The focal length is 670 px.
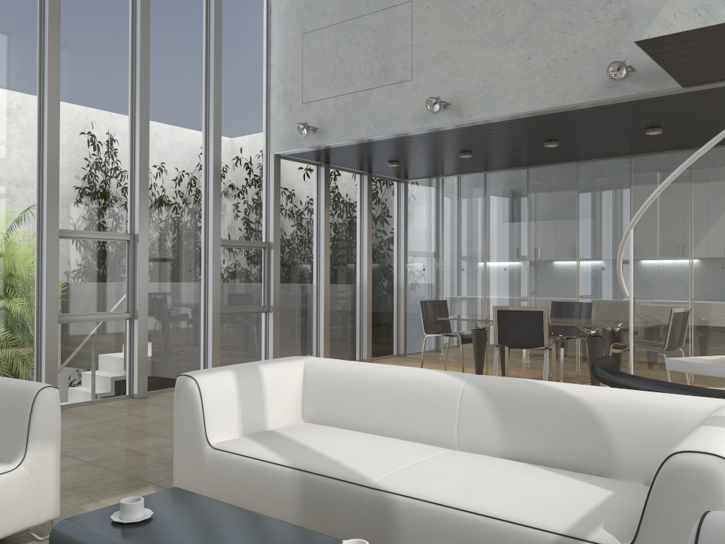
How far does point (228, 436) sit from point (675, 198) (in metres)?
6.41

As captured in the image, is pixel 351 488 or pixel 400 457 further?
pixel 400 457

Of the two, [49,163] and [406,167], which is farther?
[406,167]

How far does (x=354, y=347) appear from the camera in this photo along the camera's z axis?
30.8 feet

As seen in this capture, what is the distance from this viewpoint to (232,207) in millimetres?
7656

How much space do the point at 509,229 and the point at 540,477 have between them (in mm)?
6667

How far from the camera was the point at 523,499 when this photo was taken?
96.0 inches

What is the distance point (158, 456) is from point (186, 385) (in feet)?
4.41

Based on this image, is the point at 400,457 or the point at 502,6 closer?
the point at 400,457

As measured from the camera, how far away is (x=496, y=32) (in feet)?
20.3

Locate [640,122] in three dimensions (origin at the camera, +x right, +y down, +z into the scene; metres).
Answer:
(2.67, -1.43, 6.37)

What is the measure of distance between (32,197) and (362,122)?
3318mm

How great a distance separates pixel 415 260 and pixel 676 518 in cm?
818

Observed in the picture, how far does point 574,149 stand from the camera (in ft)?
25.4

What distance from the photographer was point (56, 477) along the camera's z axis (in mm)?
3050

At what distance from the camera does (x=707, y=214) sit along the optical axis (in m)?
7.58

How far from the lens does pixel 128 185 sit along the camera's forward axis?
6614mm

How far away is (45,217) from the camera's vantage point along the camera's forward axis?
5871mm

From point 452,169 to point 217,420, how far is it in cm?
649

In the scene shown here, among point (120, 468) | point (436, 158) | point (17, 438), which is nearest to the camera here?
point (17, 438)

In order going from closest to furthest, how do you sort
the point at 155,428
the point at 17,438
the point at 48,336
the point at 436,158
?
the point at 17,438
the point at 155,428
the point at 48,336
the point at 436,158

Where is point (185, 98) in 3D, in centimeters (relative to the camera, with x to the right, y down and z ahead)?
(-190, -186, 715)

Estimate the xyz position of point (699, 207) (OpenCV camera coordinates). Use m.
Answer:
(3.87, -0.74, 7.64)
